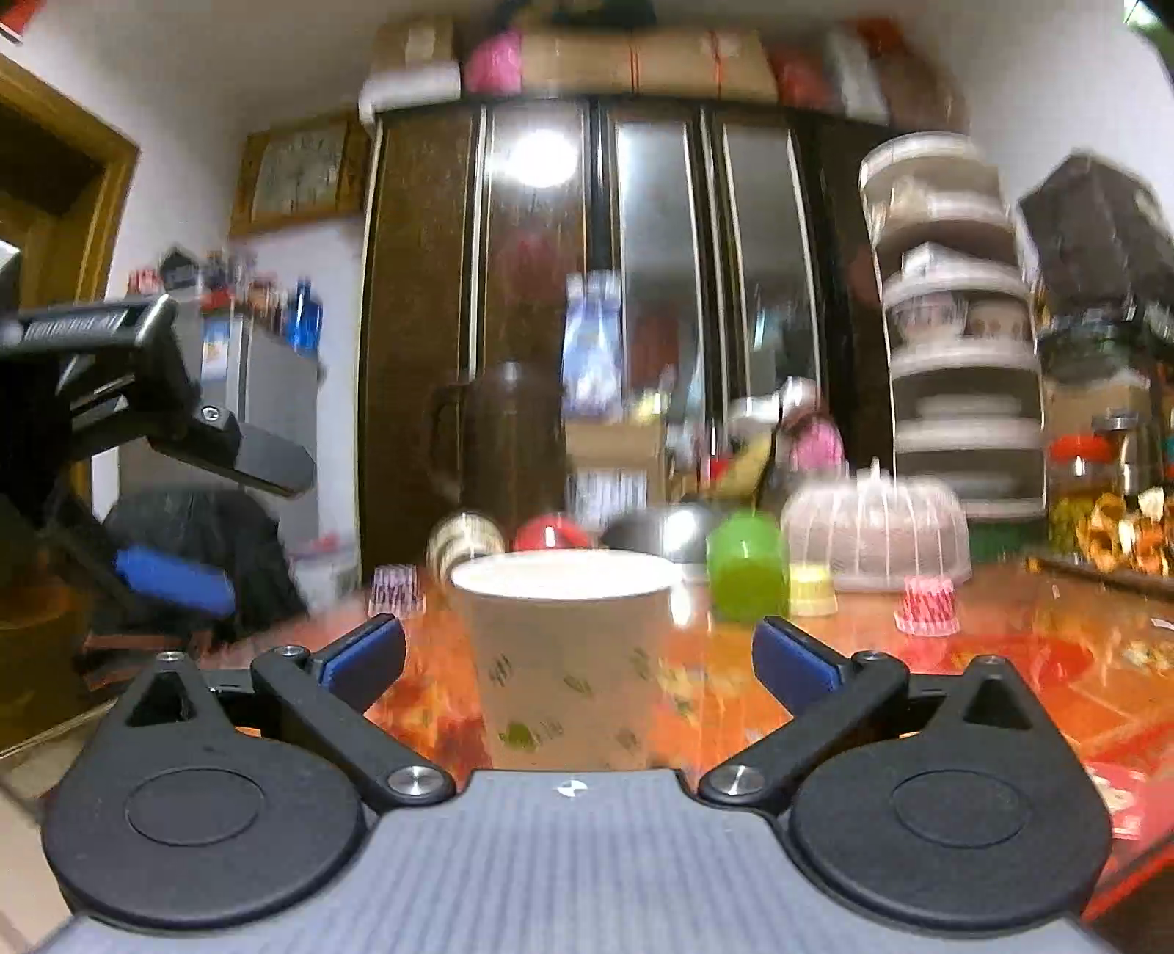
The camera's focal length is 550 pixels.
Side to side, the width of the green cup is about 2.3 inches.
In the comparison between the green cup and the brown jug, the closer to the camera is the green cup.
